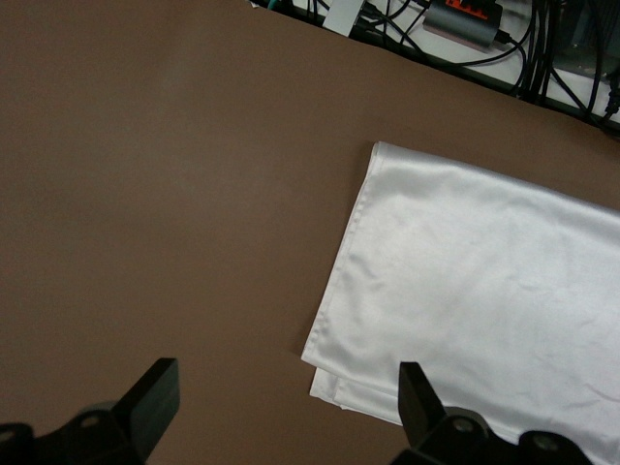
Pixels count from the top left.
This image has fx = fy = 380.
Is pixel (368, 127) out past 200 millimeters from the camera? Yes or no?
yes
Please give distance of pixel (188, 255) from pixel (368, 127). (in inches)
11.8
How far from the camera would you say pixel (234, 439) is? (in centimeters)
51.5
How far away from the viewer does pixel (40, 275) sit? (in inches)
20.5
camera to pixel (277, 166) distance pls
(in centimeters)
51.0
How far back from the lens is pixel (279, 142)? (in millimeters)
510
